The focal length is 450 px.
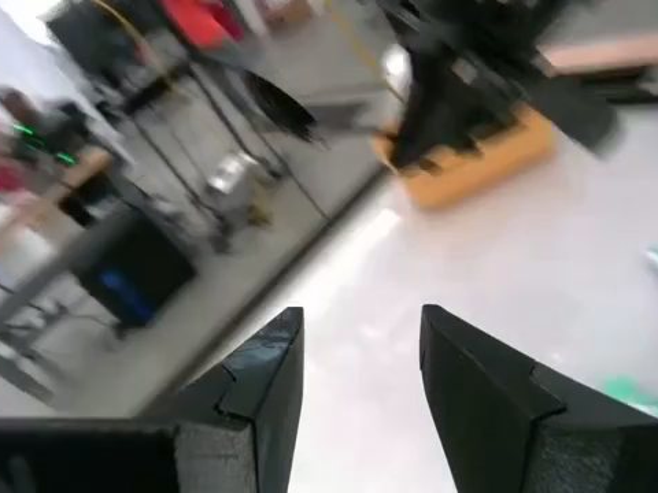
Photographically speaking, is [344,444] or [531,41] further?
[344,444]

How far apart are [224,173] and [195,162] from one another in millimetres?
458

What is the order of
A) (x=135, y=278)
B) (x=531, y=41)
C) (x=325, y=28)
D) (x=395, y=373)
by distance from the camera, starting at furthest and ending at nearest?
(x=325, y=28)
(x=135, y=278)
(x=395, y=373)
(x=531, y=41)

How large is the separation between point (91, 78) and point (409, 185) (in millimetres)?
2495

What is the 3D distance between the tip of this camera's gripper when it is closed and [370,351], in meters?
0.341

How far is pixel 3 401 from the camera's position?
8.541ft

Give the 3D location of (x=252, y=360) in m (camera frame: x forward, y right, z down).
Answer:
(0.074, -0.013, 0.019)

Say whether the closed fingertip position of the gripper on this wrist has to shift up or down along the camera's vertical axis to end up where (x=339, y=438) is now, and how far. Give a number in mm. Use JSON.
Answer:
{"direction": "down", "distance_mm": 146}

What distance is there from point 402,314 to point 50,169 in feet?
9.032

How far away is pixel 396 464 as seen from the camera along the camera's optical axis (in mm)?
341

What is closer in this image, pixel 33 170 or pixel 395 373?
pixel 395 373

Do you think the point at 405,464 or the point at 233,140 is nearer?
the point at 405,464

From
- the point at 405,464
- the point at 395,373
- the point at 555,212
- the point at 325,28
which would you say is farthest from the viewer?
the point at 325,28

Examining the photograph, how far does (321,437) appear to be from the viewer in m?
0.391

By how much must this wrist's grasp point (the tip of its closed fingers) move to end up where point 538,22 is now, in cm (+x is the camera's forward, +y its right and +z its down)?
(13.6, 10.8, -14.3)

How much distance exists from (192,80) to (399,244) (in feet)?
8.561

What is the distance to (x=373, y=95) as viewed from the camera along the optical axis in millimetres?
3400

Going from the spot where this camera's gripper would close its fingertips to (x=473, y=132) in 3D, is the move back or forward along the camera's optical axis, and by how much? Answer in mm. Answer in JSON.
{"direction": "forward", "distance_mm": 183}

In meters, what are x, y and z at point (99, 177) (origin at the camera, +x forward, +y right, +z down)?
(2.532, -1.337, -0.403)

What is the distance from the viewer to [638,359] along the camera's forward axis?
12.43 inches

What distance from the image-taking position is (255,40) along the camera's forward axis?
5.798 meters

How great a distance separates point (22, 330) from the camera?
2655 millimetres

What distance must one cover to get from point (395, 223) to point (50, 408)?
255.1cm

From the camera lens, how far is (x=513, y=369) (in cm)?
7.1

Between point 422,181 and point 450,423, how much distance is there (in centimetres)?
46.2

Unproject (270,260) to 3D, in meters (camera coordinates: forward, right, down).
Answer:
(2.387, -0.315, 0.078)

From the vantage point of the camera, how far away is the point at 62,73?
383.9 centimetres
